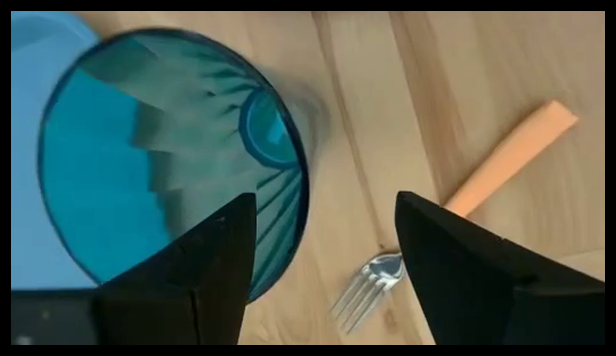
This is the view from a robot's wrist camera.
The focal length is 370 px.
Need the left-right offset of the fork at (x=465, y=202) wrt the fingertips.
Right by 0.10 m
